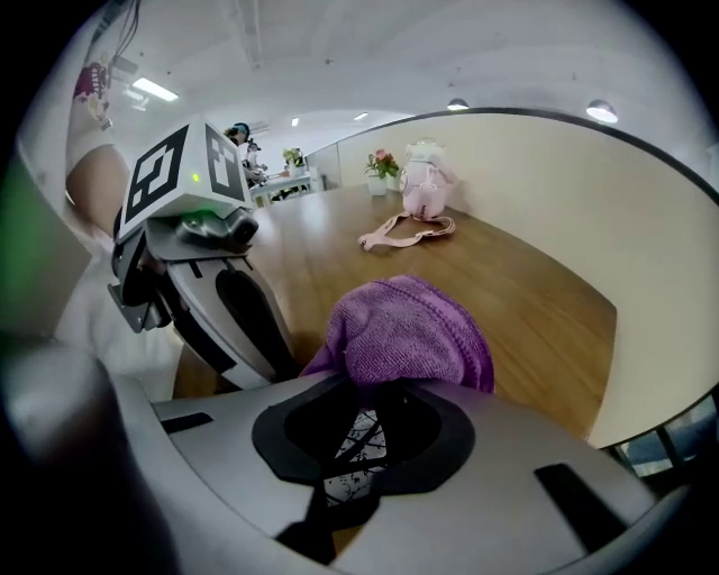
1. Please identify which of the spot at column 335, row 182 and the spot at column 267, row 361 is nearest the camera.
The spot at column 267, row 361
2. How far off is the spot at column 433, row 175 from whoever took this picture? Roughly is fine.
0.29 meters
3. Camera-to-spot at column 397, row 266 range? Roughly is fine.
0.24 meters
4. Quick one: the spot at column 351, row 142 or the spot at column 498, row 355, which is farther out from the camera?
The spot at column 351, row 142
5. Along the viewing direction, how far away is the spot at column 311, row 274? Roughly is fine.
0.24 meters
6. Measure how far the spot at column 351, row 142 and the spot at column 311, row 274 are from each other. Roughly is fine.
1.01 meters
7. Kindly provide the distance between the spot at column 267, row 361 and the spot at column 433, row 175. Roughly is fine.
0.39 meters
